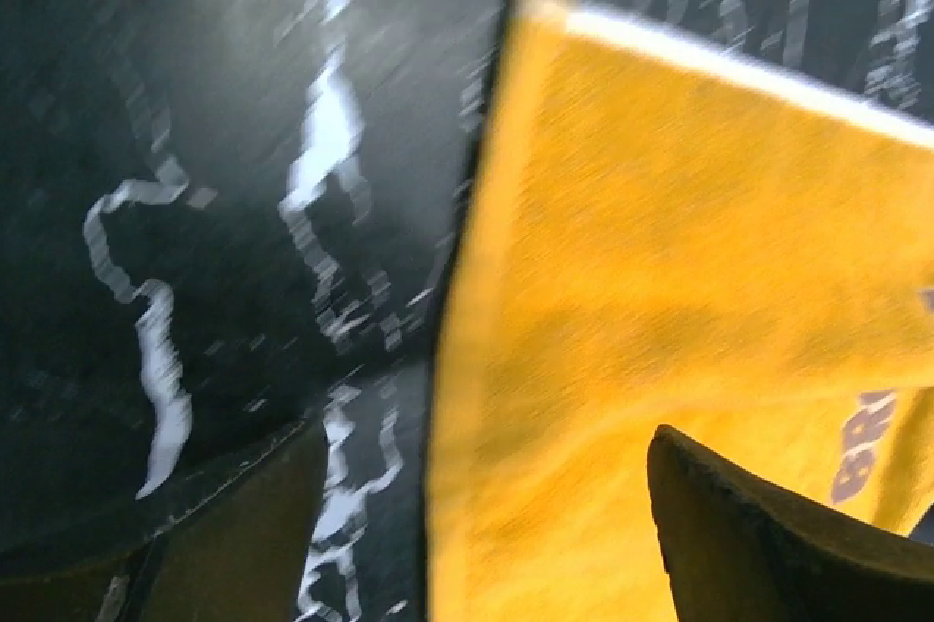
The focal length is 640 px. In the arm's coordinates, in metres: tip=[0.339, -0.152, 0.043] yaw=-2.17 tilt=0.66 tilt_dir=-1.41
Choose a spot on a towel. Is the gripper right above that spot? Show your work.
Towel: pixel (769, 270)
Where the gripper would land: (436, 391)
Gap right in the image ~ 0.122 m
Gap up in the image ~ 0.016 m
Image right, in the arm's axes = (cos(yaw), sin(yaw)) = (cos(-2.17), sin(-2.17)) = (-0.564, -0.826)
Image up, in the arm's axes = (-sin(yaw), cos(yaw)) = (0.826, -0.564)
Move = gap right * image right + gap up * image up = 0.122 * (-0.564, -0.826) + 0.016 * (0.826, -0.564) = (-0.056, -0.110) m
Goal = tip + move = (0.339, -0.152) + (-0.056, -0.110) = (0.283, -0.262) m
Length of the move = sqrt((-0.056)**2 + (-0.110)**2) = 0.123 m
Lined up (within 0.02 m)? 0.123 >= 0.02, so no
